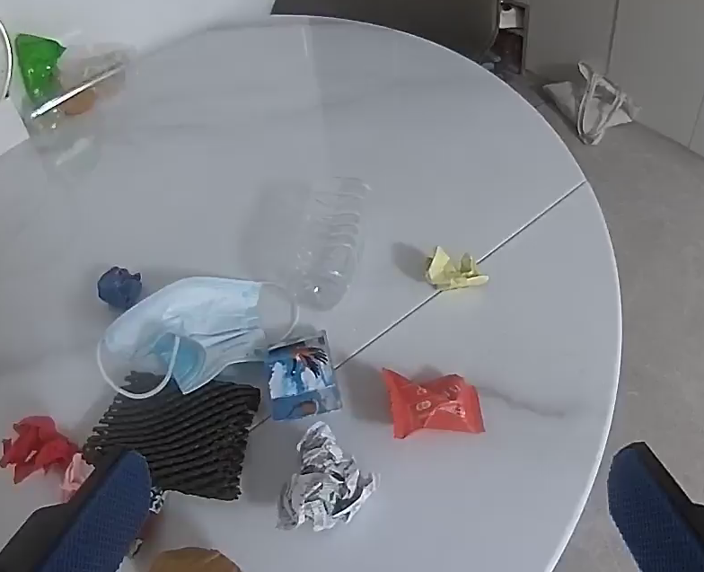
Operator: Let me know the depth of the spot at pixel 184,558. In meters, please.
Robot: 0.309 meters.
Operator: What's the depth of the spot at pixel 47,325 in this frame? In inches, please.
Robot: 20.1 inches.
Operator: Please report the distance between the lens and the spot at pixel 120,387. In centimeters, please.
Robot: 44.5 centimeters.
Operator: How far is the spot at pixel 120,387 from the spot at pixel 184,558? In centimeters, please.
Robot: 18.5 centimeters.
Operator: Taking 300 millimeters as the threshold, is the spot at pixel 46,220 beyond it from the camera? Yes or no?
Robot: Yes.
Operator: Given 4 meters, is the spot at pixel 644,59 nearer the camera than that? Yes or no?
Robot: Yes.
